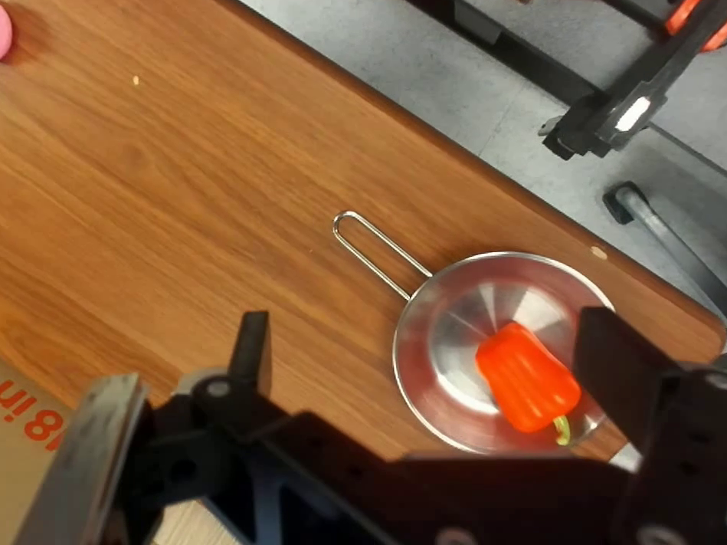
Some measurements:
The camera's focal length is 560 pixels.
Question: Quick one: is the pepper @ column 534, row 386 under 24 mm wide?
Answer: No.

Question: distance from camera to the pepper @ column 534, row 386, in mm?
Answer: Estimated at 335 mm.

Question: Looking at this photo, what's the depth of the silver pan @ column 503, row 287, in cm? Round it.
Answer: I'd estimate 36 cm.

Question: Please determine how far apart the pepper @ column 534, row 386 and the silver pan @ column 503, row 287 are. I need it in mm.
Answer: About 64 mm.

